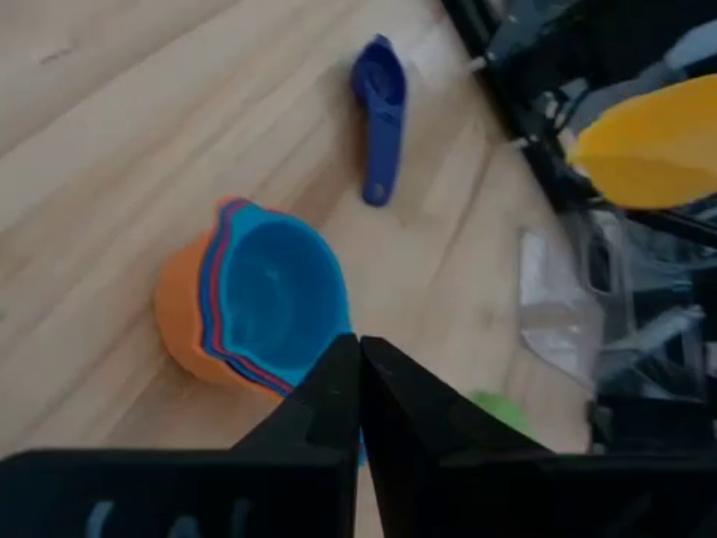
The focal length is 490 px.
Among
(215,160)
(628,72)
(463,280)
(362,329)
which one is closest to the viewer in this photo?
(215,160)

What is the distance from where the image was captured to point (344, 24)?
39.1 centimetres

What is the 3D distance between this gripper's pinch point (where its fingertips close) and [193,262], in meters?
0.125

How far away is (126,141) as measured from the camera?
0.777 ft

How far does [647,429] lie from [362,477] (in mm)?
459

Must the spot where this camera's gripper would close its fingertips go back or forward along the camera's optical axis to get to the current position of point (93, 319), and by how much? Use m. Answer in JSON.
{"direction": "forward", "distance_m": 0.101}

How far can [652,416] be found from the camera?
61.7 centimetres

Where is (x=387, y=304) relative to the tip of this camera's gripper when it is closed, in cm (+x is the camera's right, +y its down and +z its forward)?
(2.0, 0.6, 25.8)

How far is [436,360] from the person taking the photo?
0.402m

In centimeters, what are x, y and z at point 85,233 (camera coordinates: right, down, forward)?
(-12.7, -1.6, 21.5)

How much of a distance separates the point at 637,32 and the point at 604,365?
418 mm

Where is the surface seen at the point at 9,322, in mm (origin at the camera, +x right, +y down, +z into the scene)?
(-143, 22, 186)

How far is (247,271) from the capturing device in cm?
24.0

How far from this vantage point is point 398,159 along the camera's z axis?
38.2 centimetres

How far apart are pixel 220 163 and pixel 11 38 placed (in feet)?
0.371

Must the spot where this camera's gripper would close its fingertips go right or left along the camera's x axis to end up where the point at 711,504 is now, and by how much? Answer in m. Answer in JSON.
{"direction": "right", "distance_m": 0.025}

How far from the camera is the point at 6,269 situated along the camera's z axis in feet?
0.621

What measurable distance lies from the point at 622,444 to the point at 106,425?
0.618 metres

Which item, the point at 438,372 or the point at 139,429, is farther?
the point at 438,372

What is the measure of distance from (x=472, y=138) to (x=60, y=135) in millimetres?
408

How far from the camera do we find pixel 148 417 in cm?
22.2

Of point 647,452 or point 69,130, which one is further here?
point 647,452

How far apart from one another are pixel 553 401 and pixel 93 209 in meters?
0.508

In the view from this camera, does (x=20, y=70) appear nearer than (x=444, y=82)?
Yes

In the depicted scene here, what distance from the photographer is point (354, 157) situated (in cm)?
36.9

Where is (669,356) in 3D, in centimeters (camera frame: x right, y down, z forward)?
(39.6, 11.2, 64.4)

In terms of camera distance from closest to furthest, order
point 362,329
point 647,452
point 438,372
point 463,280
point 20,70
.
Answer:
point 20,70
point 362,329
point 438,372
point 463,280
point 647,452
